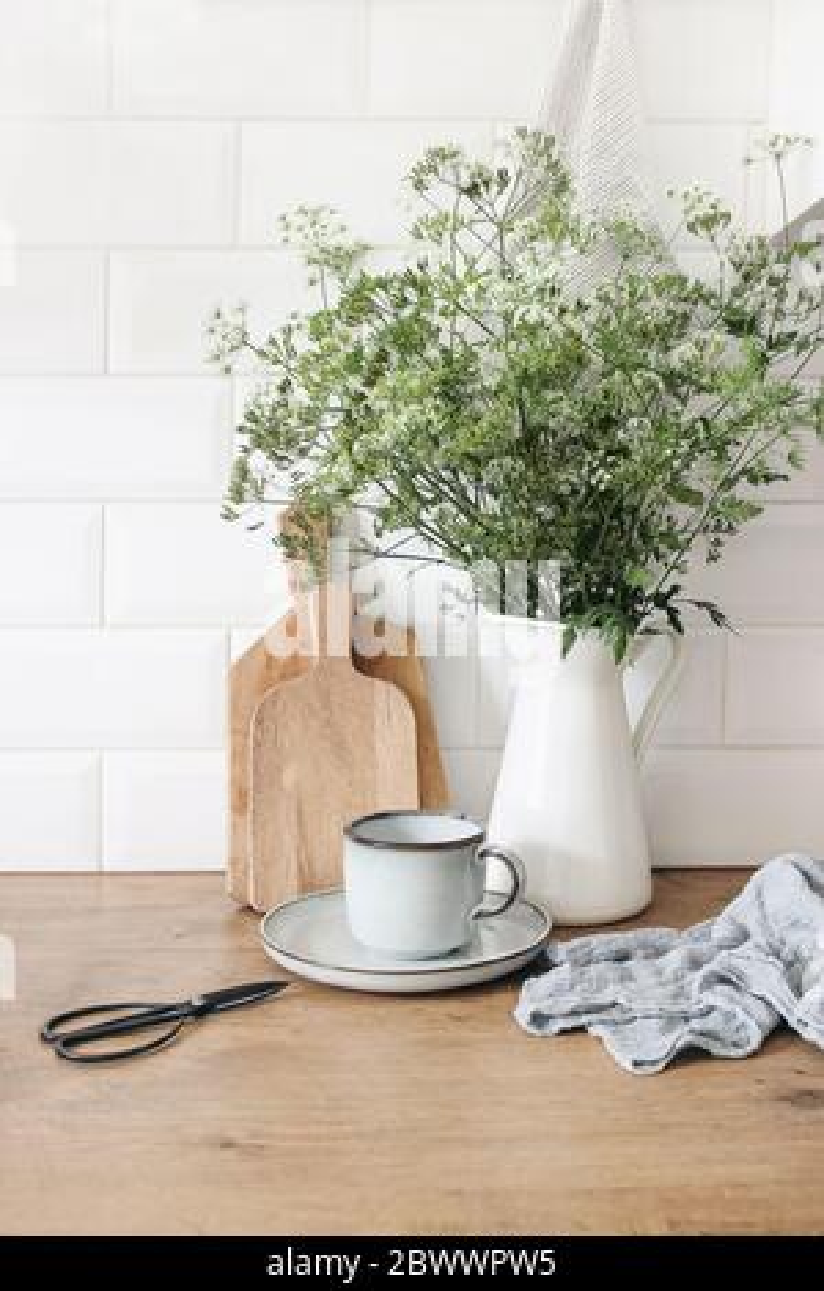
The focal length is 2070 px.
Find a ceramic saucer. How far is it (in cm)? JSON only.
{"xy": [372, 970], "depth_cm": 130.3}
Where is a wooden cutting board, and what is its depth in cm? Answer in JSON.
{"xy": [322, 759], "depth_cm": 150.6}
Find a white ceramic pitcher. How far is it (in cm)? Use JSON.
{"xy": [578, 773], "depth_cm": 144.4}
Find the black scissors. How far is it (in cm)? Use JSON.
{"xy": [144, 1020], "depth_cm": 126.0}
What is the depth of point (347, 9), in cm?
156.2
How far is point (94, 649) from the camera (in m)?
1.582
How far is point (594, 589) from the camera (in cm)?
143.4
